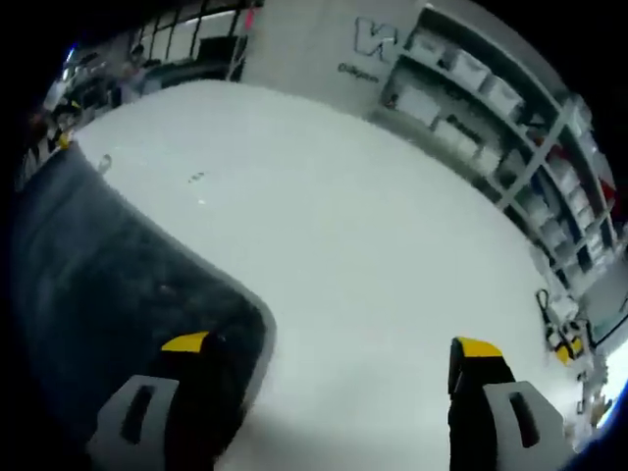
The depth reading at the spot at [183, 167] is 20.9 centimetres.
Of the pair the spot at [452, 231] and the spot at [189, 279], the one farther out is the spot at [452, 231].
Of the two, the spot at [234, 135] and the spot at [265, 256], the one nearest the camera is the spot at [265, 256].
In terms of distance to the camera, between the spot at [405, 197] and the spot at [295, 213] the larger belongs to the spot at [405, 197].
